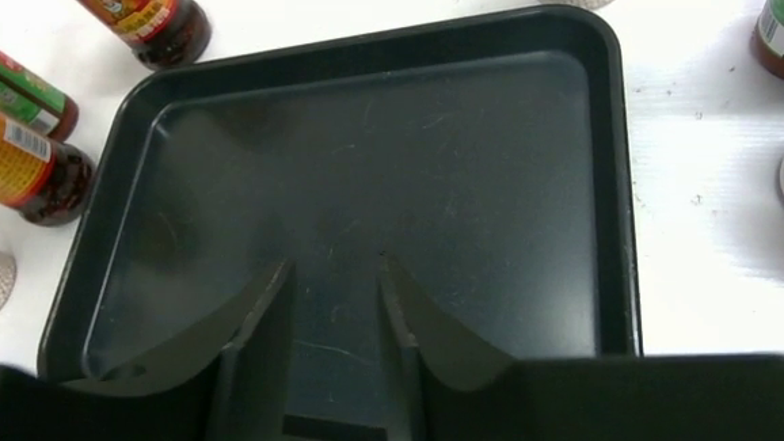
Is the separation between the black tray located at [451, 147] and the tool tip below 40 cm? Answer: yes
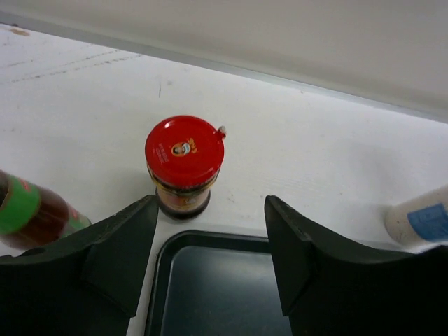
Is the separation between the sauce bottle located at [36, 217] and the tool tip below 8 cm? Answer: no
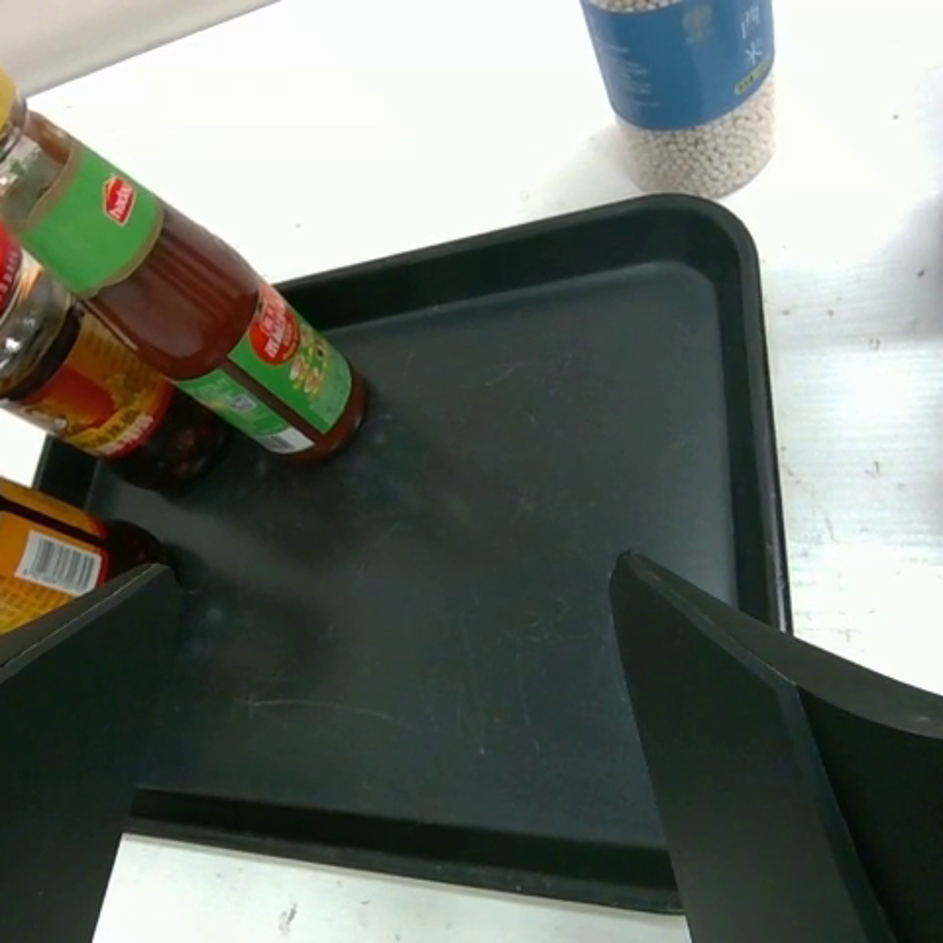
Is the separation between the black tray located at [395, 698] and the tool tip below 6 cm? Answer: no
